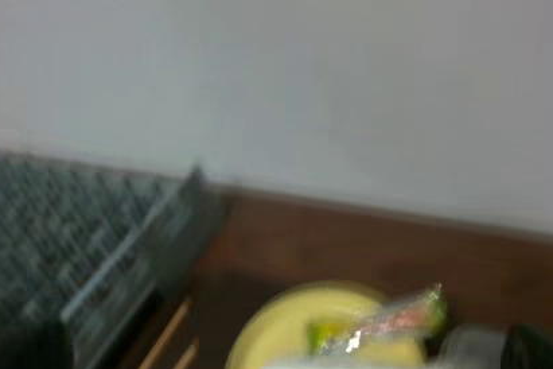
What lateral offset do the fingertips have to make up to be aligned with the plate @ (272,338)?

Left by 1.1 cm

Quick check: fingertips to the plate, along the approach axis, how far?

28.1 cm

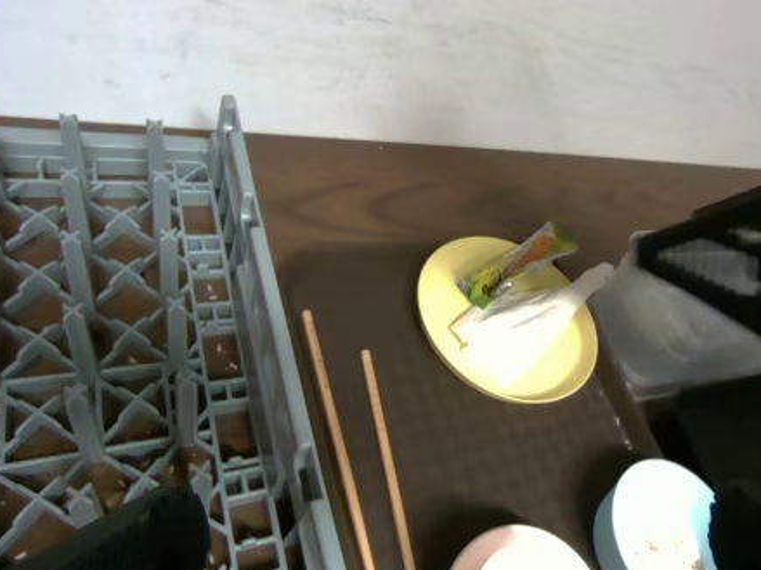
What lateral offset do the fingertips have to make up to be aligned with the plate @ (560,371)?

Right by 10.3 cm

Quick check: fingertips to the wooden chopstick @ (305,314), along the approach axis, how far?

34.3 cm

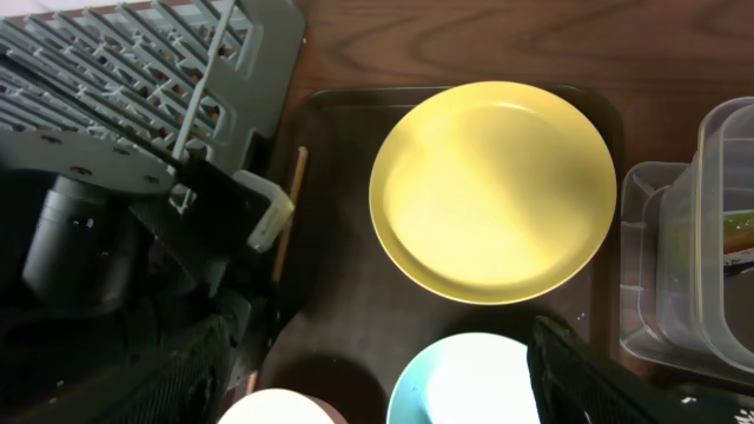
What lateral offset do the fingertips have to make up to be aligned with the yellow plate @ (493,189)?

Right by 9.6 cm

Quick check: fingertips to the yellow plate, along the approach axis, how far?

22.1 cm

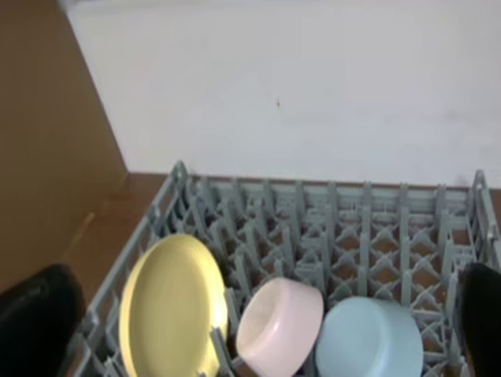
What lateral offset do the fingertips have to make up to be aligned with the cup @ (279,324)?

Right by 2.0 cm

Quick check: fingertips to the light blue bowl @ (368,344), along the approach axis, how far?

23.4 cm

